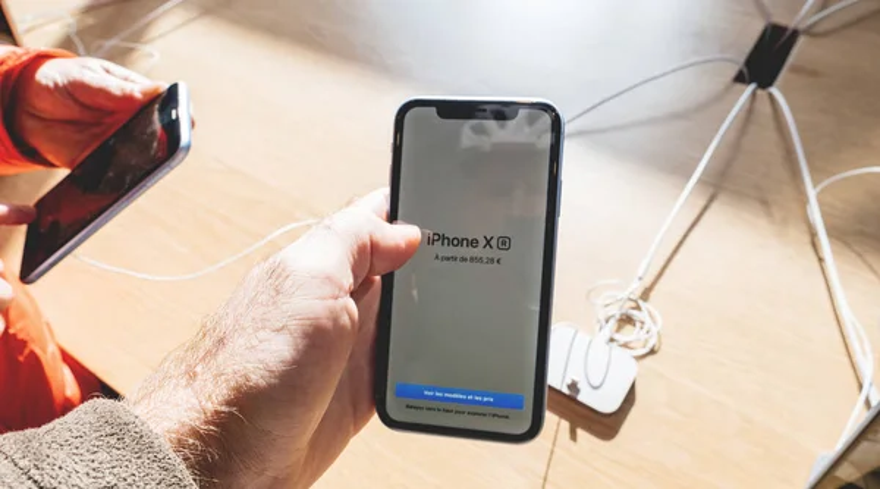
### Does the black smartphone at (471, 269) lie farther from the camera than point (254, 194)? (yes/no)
no

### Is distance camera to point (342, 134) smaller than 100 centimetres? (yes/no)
yes

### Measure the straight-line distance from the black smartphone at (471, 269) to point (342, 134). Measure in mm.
Straight line: 185 millimetres.

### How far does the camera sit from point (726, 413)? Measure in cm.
I'd say 46.9 centimetres.

